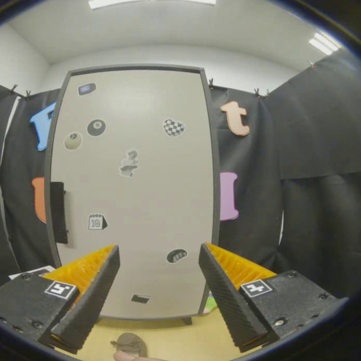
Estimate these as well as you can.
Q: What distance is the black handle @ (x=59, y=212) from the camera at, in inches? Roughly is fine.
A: approx. 10 in
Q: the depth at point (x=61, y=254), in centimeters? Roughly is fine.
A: approx. 28 cm
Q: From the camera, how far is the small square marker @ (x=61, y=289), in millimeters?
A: approx. 52 mm
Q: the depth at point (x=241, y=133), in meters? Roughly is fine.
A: approx. 0.96 m
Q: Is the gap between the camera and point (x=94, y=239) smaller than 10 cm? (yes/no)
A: no
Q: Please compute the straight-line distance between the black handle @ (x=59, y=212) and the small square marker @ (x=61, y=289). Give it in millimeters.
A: approx. 276 mm
